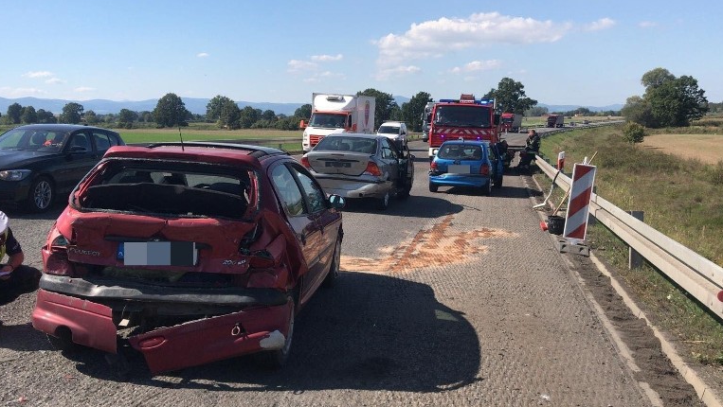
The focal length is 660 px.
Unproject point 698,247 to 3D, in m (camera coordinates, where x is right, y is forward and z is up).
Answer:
(5.75, 11.16, -0.75)

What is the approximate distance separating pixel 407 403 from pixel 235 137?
44.8 metres

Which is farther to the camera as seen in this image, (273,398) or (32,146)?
(32,146)

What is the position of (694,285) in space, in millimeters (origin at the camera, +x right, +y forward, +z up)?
(2804, 5525, -691)

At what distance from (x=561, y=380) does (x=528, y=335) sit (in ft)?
3.43

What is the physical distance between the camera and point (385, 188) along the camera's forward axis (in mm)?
13370

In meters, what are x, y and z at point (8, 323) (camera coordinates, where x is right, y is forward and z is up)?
(-2.95, 5.50, -1.00)

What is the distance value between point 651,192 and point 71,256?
2034cm

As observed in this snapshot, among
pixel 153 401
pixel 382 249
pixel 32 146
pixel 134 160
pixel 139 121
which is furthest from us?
pixel 139 121

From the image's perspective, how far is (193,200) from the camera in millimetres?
4748

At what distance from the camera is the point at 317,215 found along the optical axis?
598cm

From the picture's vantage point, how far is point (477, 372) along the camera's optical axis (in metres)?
4.84

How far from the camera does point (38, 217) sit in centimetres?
1112

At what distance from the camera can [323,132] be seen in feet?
92.5

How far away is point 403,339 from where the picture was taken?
5.54 m

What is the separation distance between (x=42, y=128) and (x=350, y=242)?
678 cm

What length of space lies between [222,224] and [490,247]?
21.0ft

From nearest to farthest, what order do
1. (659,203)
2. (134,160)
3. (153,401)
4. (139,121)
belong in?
(153,401) → (134,160) → (659,203) → (139,121)

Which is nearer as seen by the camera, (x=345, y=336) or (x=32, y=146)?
(x=345, y=336)

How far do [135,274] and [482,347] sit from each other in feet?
9.16

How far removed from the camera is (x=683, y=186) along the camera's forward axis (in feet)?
74.9

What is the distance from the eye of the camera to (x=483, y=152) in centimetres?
1728
